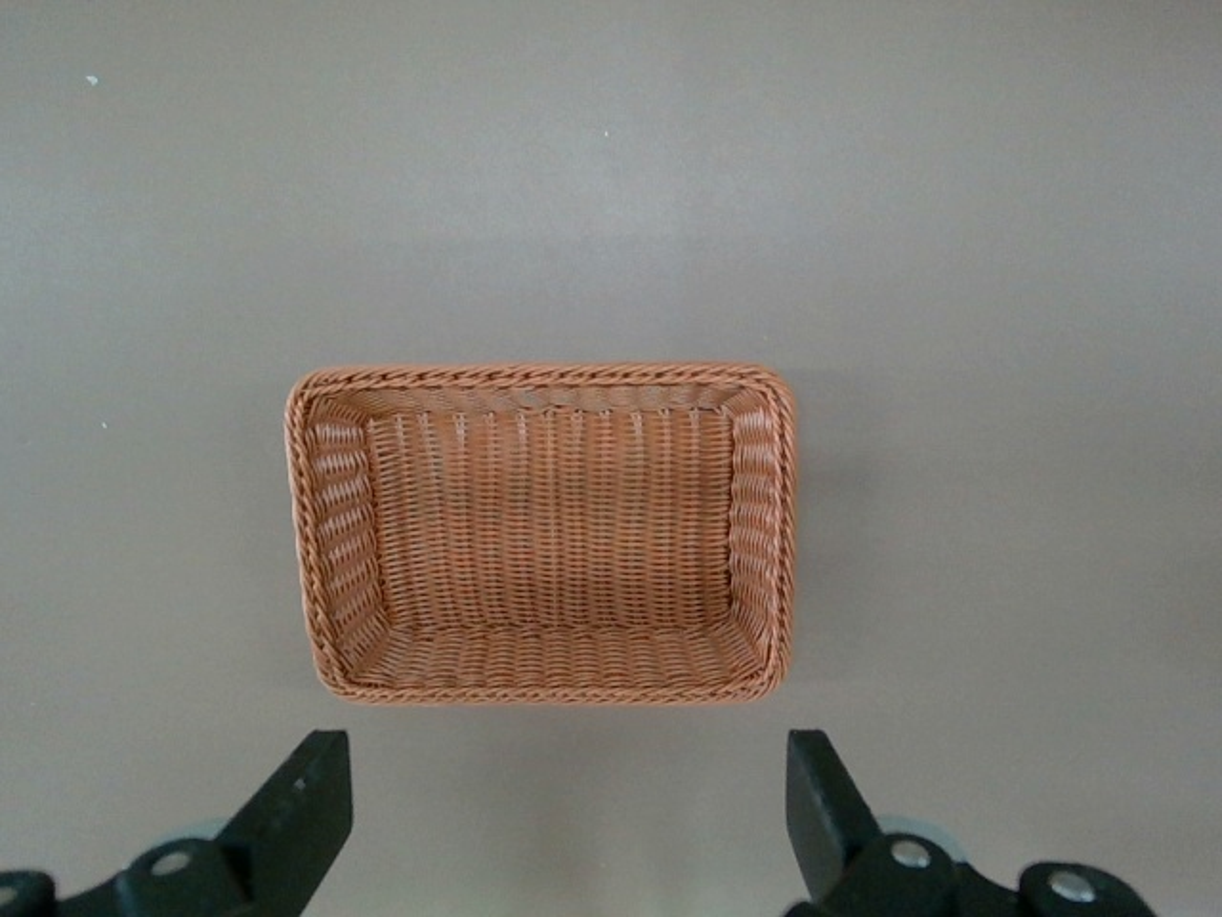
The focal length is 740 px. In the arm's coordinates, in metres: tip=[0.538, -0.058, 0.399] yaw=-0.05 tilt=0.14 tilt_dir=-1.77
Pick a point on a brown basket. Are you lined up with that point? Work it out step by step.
Brown basket: at (533, 379)
Going straight down, the gripper lands at: (613, 432)
Offset right in the image ~ -0.049 m
Offset up in the image ~ 0.046 m
Image right, in the arm's axes = (cos(yaw), sin(yaw)) = (cos(-0.05), sin(-0.05)) = (0.999, -0.050)
Image up, in the arm's axes = (-sin(yaw), cos(yaw)) = (0.050, 0.999)
Move = offset right * image right + offset up * image up = -0.049 * (0.999, -0.050) + 0.046 * (0.050, 0.999) = (-0.047, 0.048) m
Target = tip + move = (0.538, -0.058) + (-0.047, 0.048) = (0.491, -0.010) m
Length of the move = sqrt((-0.047)**2 + 0.048**2) = 0.067 m
Lined up (within 0.02 m)? 0.067 >= 0.02, so no
